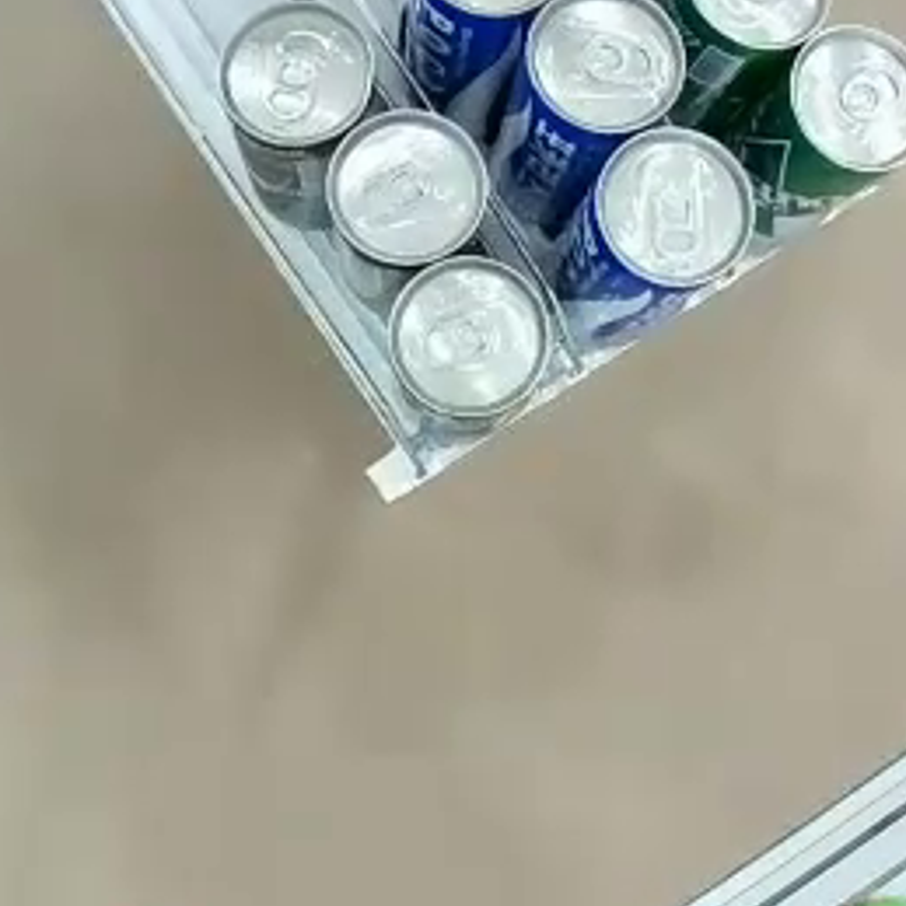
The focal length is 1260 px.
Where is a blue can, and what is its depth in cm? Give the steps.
Pixel: (666, 215)
Edge pixels: (595, 184), (699, 288)
Apparent span = sqrt((699 - 595)**2 + (288 - 184)**2) = 147 px
Real span ~ 4.6 cm
Depth = focal length * real span / apparent span = 1260 * 4.6 / 147 = 39.4 cm
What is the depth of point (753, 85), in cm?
42.0
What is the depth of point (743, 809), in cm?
53.8
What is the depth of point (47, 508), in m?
0.50
